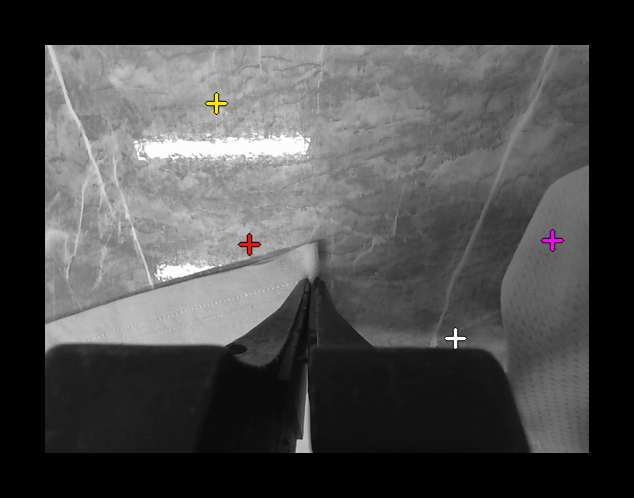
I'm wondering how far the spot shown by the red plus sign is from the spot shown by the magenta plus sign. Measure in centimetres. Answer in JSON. {"estimate_cm": 11.8}
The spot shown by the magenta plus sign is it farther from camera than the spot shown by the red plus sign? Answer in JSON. {"estimate": false}
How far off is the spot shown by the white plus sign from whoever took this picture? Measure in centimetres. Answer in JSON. {"estimate_cm": 15.1}
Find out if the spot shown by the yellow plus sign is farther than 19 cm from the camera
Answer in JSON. {"estimate": false}
